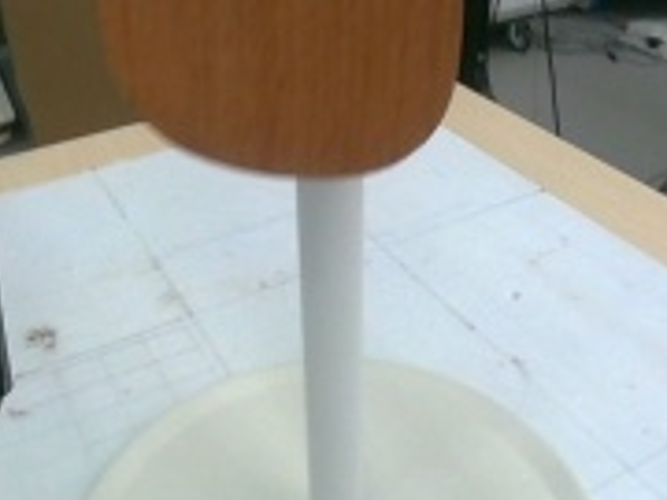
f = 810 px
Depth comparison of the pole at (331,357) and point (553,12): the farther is point (553,12).
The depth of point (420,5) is 0.157 meters.
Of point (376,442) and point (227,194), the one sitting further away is point (227,194).
